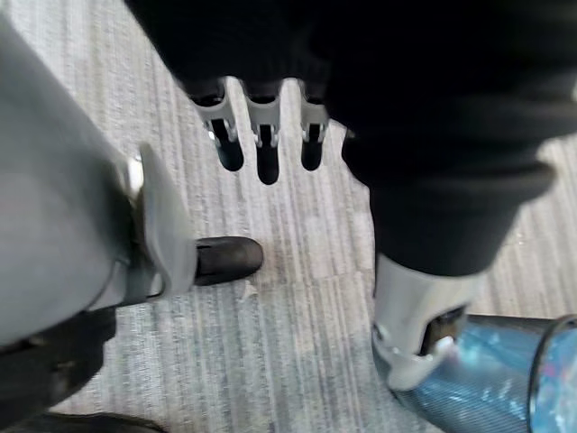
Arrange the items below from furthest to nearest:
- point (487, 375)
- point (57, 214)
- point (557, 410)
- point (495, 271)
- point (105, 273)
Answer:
point (495, 271), point (487, 375), point (557, 410), point (105, 273), point (57, 214)

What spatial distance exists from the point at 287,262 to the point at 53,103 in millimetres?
400

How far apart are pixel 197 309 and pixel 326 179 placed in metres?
0.316

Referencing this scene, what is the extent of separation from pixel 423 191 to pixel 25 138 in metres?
0.094

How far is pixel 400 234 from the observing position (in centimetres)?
6.4

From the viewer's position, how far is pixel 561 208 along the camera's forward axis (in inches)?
34.26

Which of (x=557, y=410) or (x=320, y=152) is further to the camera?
(x=557, y=410)

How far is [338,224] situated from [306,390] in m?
0.284

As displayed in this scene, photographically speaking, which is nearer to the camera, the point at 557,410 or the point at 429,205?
the point at 429,205

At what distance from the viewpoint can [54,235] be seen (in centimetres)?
7.6

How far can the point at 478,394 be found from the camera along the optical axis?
0.315m

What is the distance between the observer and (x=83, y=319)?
9.9 centimetres

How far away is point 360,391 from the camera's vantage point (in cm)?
47.6

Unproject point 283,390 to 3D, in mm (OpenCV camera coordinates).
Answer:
(-21, 259, 427)

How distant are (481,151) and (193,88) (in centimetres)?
9.7

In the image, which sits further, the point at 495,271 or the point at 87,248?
the point at 495,271

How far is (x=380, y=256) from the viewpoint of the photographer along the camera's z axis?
0.073m

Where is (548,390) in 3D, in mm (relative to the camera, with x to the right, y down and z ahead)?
(231, 153, 250)

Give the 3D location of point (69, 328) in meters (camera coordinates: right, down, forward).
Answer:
(-0.077, 0.036, 0.093)

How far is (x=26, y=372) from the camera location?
79mm

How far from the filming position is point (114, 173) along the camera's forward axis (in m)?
0.113

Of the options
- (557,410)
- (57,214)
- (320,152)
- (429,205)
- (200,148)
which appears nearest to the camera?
(429,205)

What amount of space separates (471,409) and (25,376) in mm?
407
